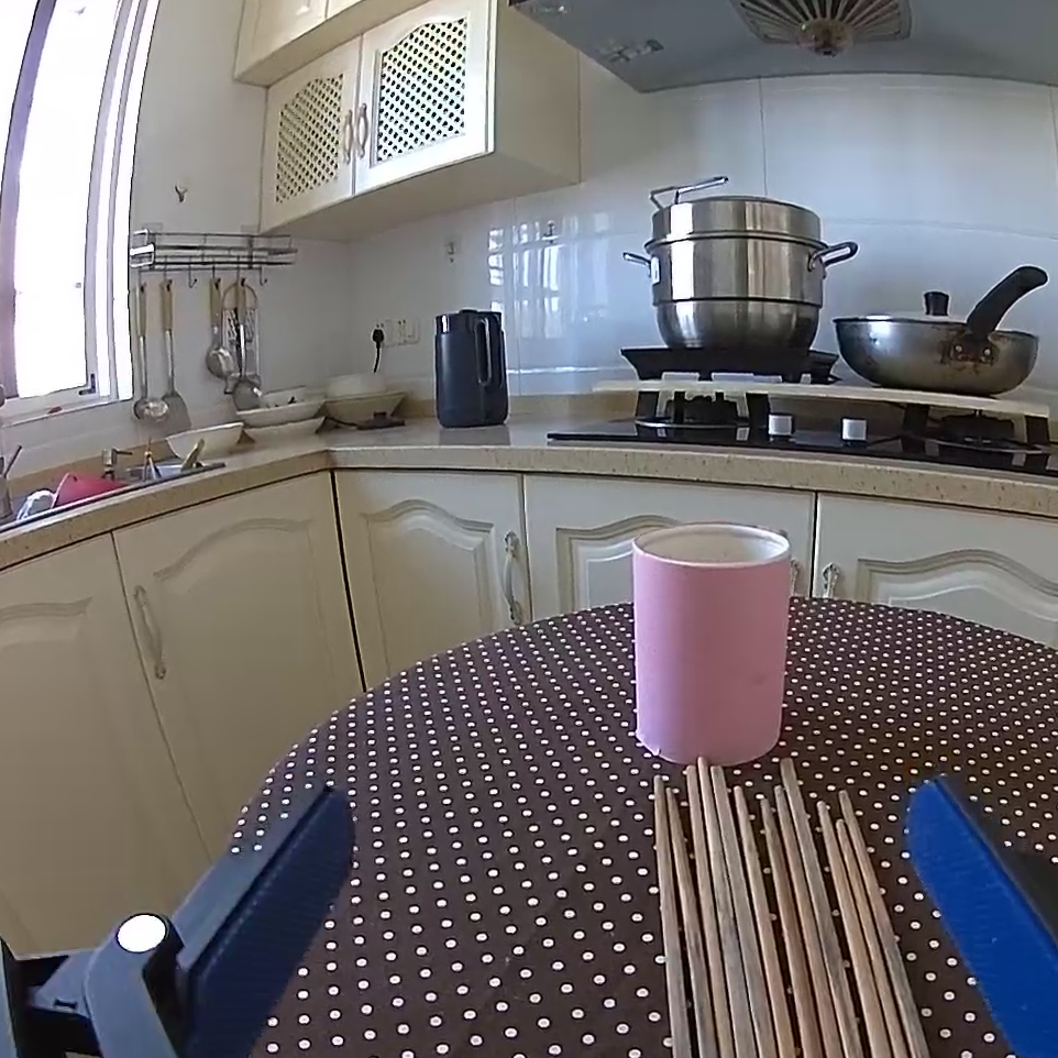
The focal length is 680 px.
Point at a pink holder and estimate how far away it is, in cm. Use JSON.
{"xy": [712, 648], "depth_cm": 32.5}
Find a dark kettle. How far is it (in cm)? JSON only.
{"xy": [470, 370], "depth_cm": 122.9}
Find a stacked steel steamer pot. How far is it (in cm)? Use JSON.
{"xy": [736, 271], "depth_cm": 90.8}
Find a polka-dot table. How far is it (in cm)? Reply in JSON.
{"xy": [459, 851], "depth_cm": 28.1}
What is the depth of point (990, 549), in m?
0.70
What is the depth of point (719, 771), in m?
0.33
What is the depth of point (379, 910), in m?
0.24
